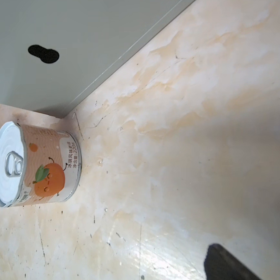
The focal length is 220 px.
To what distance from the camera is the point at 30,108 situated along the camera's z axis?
204 millimetres

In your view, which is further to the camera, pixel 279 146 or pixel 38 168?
pixel 38 168

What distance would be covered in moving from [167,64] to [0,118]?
1.078ft

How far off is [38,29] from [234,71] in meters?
0.127

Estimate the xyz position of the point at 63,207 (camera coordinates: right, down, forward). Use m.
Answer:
(-0.083, 0.067, 0.224)

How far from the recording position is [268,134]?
13.0 cm

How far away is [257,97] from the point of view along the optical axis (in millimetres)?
135

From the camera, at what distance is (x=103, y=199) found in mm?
192

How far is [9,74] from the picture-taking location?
15.7 centimetres

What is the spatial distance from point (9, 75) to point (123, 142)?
0.106 meters

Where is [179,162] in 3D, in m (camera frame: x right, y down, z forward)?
(0.025, 0.014, 0.156)

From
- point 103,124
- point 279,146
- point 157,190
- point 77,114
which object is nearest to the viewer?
point 279,146

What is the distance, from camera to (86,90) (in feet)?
0.684

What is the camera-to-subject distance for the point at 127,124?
0.185m

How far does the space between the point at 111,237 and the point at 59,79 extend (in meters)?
0.135

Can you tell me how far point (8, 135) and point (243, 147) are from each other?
188mm

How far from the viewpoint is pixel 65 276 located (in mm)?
210

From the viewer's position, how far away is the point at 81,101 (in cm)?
22.3

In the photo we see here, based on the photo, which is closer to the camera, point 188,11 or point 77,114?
point 188,11

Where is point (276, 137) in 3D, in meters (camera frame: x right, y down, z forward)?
(0.069, -0.001, 0.128)

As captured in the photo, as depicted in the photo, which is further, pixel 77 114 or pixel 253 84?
pixel 77 114

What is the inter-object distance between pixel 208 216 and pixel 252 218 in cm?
2.2

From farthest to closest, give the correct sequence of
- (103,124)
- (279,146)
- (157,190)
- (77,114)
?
(77,114) → (103,124) → (157,190) → (279,146)
